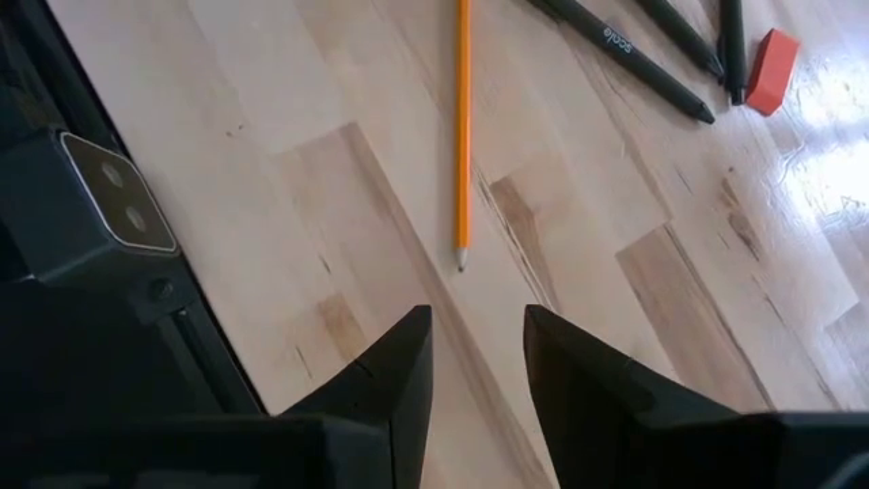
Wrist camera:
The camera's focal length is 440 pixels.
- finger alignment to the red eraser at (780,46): 190 millimeters right / 75 millimeters up
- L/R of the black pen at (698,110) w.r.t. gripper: right
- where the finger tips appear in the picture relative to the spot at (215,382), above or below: above
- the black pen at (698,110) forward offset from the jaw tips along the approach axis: 158 millimeters
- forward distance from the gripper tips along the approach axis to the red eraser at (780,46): 189 millimeters
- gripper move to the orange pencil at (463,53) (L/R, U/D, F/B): 1 millimeter left / 68 millimeters up / 143 millimeters forward
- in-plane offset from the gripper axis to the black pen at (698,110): 131 millimeters right / 40 millimeters up
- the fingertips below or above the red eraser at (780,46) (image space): below
